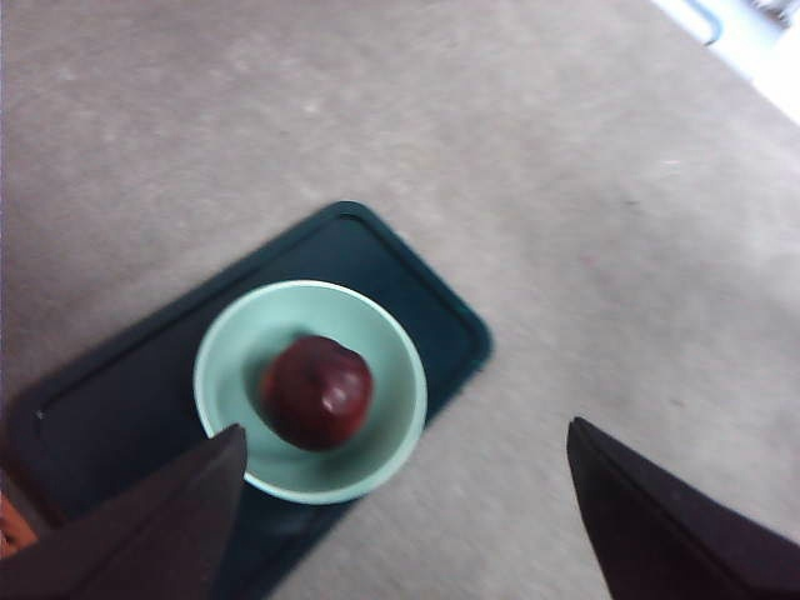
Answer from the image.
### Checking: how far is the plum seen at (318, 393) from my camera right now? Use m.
Approx. 0.303 m

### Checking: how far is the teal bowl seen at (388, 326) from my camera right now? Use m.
Approx. 0.340 m

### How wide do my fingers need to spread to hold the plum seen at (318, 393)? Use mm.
Approx. 62 mm

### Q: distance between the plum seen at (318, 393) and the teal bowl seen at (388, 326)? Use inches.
Approx. 2.4 in

